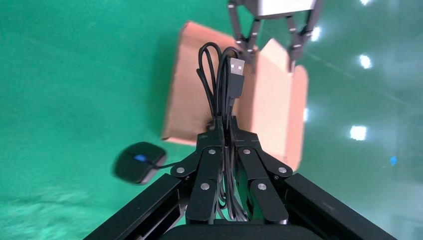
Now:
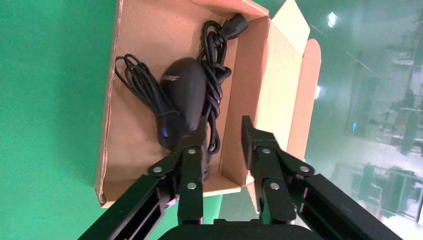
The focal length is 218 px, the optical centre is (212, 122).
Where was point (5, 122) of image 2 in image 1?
[126, 98]
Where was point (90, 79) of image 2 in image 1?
[161, 82]
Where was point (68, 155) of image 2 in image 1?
[148, 118]
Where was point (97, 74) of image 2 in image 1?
[164, 79]
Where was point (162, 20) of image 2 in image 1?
[196, 54]
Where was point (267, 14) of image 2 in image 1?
[253, 48]
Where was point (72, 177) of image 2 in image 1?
[149, 129]
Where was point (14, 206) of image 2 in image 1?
[124, 138]
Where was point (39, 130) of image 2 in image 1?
[138, 103]
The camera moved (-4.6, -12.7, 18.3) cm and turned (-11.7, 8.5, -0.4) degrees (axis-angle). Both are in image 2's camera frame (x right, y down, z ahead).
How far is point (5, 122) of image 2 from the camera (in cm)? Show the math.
Same point in image 1: (126, 98)
Lens distortion: small
Without the rotation = (126, 98) rotated by (11.7, -8.5, 0.4) degrees = (81, 47)
Disparity in x = 81 − 5 = 76 px
Pixels from centre = 81 − 212 = -131 px
Depth = (focal length × move right − pixels from centre × move ahead) ÷ disparity = (218 × (-4.6) − (-131) × 18.3) ÷ 76 = (-1002.8 − (-2397.3)) ÷ 76 = 1394.5 ÷ 76 = 18.3 cm
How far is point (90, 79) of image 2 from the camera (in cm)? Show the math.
Same point in image 1: (161, 82)
Lens distortion: small
Without the rotation = (161, 82) rotated by (11.7, -8.5, 0.4) degrees = (121, 30)
Disparity in y = 30 − 79 = -49 px
Pixels from centre = 30 − 122 = -92 px
Depth = (focal length × move down − pixels from centre × move ahead) ÷ disparity = (218 × (-12.7) − (-92) × 18.3) ÷ (-49) = (-2768.6 − (-1683.6)) ÷ (-49) = -1085 ÷ (-49) = 22.1 cm
